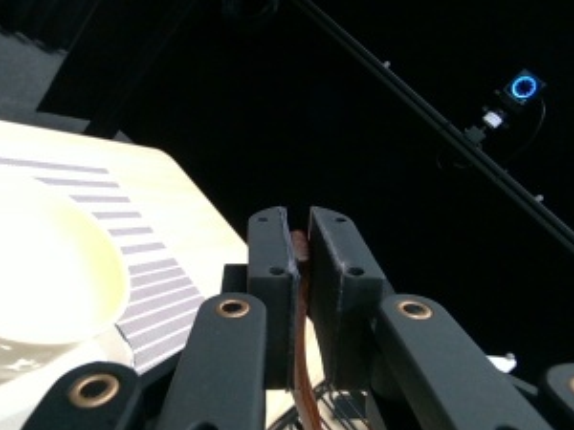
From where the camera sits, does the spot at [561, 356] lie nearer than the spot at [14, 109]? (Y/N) Y.
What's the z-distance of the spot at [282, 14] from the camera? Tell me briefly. Looks like 1.39 m.
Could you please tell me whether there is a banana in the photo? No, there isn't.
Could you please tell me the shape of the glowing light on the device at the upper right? Round
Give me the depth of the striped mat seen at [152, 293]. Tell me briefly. Around 0.36 m.
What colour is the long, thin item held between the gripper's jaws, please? Reddish brown
